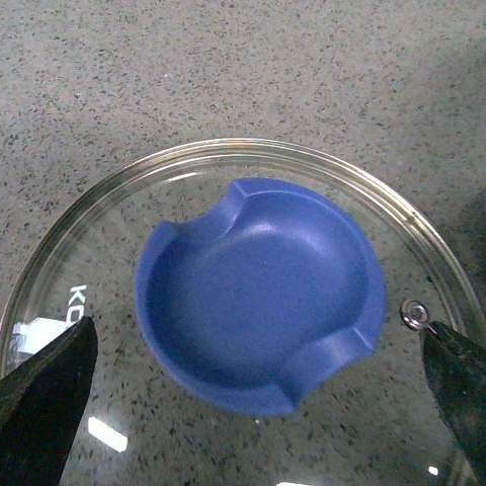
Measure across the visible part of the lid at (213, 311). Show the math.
Physical span ≈ 17.1 cm
Edge pixels: (5, 311), (482, 313)
Apparent span = sqrt((482 - 5)^2 + (313 - 311)^2) = 477 px
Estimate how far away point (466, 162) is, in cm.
18.4
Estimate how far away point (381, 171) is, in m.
0.180
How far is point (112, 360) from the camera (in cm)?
13.8
